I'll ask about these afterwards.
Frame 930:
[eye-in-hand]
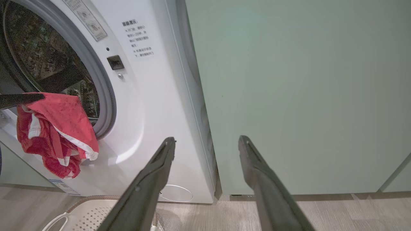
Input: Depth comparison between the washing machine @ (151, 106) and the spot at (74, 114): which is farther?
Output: the spot at (74, 114)
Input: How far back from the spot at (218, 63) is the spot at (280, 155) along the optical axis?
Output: 107 mm
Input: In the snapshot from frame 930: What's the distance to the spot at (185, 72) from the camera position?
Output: 252 mm
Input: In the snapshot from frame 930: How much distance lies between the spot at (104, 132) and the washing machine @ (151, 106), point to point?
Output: 186 mm
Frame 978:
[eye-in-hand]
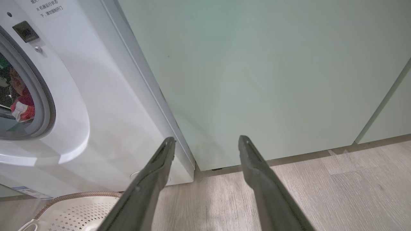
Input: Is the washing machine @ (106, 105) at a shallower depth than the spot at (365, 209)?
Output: yep
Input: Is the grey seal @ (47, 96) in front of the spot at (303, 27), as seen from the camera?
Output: nope
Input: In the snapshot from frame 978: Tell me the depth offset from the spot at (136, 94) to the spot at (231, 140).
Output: 108 mm
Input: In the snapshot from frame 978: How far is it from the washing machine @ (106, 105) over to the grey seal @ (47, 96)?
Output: 113 mm
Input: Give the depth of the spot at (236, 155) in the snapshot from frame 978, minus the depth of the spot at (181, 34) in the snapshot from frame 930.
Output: 176 mm
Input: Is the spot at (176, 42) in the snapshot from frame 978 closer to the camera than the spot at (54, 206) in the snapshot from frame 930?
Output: yep
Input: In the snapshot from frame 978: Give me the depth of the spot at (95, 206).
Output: 415 mm
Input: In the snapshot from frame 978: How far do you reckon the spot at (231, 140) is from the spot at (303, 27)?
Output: 240 mm
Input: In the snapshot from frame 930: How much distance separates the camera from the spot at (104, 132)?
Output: 382 mm
